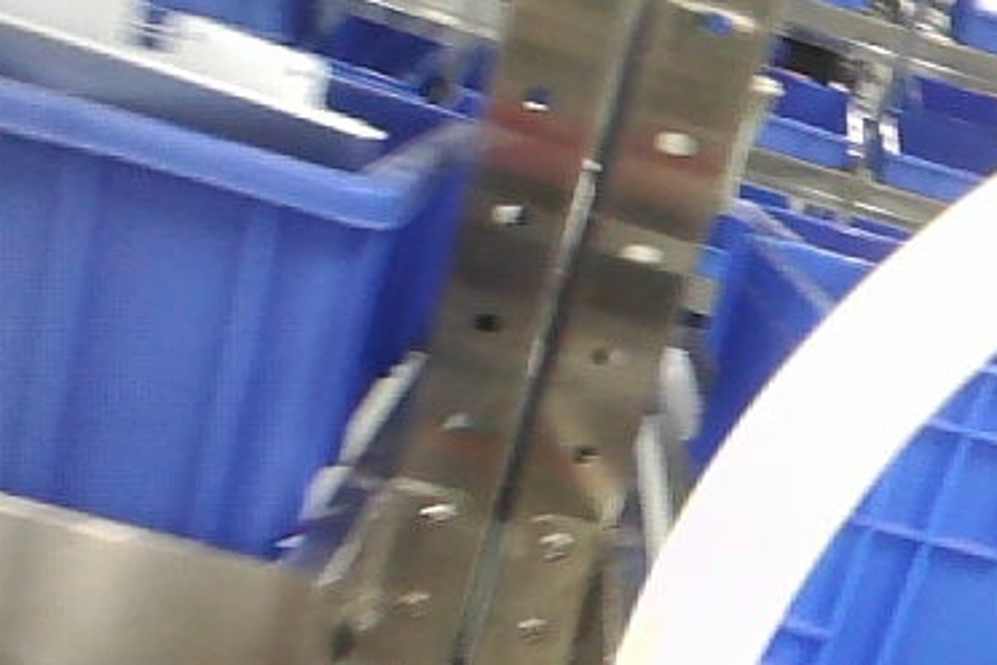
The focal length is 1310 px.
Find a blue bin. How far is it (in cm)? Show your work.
Pixel: (54, 298)
Edges: (63, 502), (112, 111)
Size in pixels = √((112 - 63)² + (502 - 111)²) = 394 px
Physical size ≈ 15.1 cm
Distance = focal length · physical size / size in pixels = 1310 · 15.1 / 394 = 50.2 cm
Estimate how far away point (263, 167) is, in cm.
46.9
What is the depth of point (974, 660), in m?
0.605
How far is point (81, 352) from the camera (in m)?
0.493
